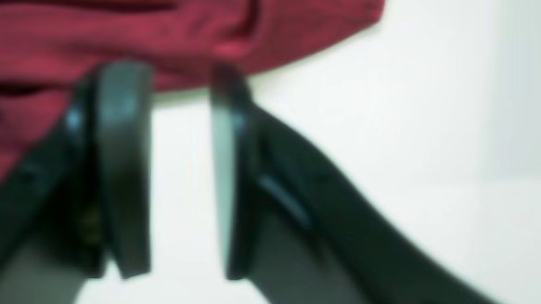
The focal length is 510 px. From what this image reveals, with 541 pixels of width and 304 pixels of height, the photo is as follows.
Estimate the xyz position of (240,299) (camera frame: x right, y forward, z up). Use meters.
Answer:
(-0.014, 0.219, -0.063)

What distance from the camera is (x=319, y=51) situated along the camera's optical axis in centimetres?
26.0

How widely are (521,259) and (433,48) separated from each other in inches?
4.29

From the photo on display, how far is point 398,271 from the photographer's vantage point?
6.6 cm

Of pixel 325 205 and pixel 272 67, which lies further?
pixel 272 67

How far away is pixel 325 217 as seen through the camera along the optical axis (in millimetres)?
74

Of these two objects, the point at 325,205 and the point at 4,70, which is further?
the point at 4,70

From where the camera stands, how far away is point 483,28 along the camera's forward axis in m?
0.29

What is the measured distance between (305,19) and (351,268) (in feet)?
0.68

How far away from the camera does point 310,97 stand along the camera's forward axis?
0.25m

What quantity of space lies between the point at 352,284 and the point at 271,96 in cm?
18.7

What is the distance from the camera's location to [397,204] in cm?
25.0

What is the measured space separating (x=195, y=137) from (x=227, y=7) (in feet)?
0.23

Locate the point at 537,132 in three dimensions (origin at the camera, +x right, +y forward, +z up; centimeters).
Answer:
(13.0, 28.0, 1.0)

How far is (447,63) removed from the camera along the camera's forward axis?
0.28 meters

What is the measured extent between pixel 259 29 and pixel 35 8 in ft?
0.35

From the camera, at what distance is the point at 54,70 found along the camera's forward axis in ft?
0.71

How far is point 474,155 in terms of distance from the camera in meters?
0.27

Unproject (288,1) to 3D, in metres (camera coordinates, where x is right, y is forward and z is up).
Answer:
(0.008, 0.256, 0.075)

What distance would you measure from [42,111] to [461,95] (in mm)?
204

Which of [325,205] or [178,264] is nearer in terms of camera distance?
[325,205]
